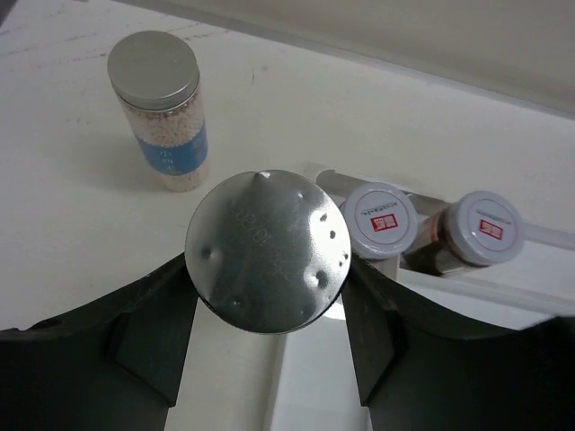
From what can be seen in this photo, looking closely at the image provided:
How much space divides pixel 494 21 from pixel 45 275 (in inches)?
21.43

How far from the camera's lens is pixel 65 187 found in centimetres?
34.6

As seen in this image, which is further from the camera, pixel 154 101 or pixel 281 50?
pixel 281 50

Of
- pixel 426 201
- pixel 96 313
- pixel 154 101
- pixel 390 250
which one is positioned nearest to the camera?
pixel 96 313

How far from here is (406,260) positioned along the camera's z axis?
358 millimetres

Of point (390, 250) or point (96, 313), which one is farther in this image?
point (390, 250)

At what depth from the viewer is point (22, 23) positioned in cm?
40.2

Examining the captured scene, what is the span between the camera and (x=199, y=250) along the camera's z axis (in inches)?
4.63

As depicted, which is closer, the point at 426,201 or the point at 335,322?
the point at 335,322

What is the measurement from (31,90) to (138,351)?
0.41m

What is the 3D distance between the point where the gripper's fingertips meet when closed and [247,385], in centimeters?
20.8

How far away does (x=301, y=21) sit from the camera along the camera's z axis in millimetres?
449

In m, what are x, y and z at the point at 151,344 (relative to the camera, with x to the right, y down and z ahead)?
(-0.035, 0.034, 0.095)

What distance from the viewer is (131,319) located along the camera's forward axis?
8.3 centimetres

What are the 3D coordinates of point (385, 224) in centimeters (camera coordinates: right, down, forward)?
(8.2, 0.3, 27.3)

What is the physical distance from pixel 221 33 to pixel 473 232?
1.214 ft

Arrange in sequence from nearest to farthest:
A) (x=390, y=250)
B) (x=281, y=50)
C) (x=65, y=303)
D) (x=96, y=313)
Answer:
(x=96, y=313) → (x=390, y=250) → (x=65, y=303) → (x=281, y=50)

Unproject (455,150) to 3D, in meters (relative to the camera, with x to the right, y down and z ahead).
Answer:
(0.215, -0.086, 0.427)

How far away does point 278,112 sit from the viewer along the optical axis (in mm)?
409

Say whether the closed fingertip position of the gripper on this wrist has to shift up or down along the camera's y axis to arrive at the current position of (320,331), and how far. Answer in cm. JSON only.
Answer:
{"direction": "down", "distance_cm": 8.9}

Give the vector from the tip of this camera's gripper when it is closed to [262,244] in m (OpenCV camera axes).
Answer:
(-0.001, -0.008, -0.032)

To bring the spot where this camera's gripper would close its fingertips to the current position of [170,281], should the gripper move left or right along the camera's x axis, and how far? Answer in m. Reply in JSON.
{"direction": "left", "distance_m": 0.030}

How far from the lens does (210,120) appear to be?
0.39 meters

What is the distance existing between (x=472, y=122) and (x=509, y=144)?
0.179 feet

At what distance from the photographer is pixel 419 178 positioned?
15.98 inches

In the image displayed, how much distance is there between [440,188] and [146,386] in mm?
392

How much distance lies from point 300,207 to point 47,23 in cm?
46.0
